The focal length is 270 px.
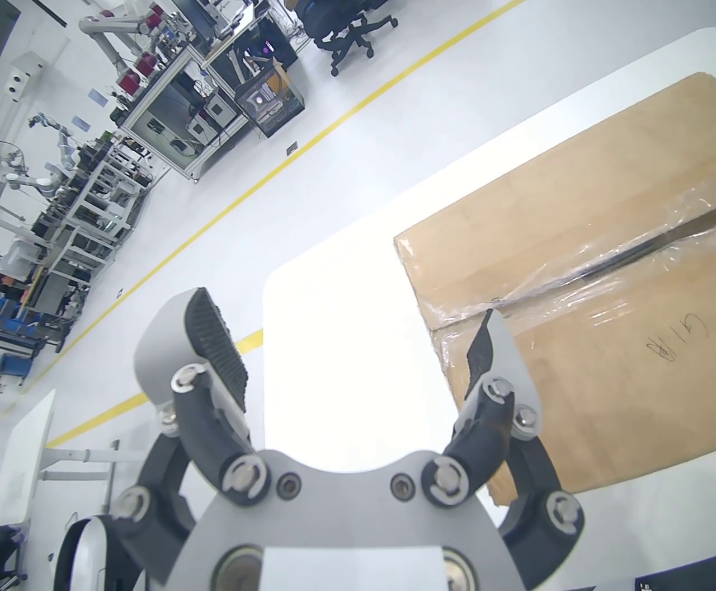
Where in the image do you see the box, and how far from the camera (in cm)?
[587,335], 17.3 cm

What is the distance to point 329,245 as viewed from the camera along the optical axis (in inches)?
23.07

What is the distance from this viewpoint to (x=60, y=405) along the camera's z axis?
9.118ft

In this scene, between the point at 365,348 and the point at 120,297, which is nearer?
the point at 365,348

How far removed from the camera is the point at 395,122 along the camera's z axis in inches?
64.94

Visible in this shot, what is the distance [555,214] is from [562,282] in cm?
6.4

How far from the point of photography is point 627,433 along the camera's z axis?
0.146 meters

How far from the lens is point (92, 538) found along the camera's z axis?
1.135 metres

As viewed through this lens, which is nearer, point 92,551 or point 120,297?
point 92,551

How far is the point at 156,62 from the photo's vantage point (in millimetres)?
2814

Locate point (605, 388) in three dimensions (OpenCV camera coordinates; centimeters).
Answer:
(16.3, 5.7, 15.9)

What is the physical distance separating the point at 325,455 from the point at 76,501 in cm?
281.6

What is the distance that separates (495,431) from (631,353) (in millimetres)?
163

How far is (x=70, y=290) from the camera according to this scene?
149.62 inches

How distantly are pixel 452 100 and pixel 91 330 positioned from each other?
4327 mm

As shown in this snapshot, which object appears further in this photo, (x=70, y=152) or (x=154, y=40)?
(x=70, y=152)

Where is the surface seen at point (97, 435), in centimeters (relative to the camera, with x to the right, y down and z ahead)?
(-207.0, 113.2, 205.2)

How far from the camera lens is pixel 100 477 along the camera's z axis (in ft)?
5.441
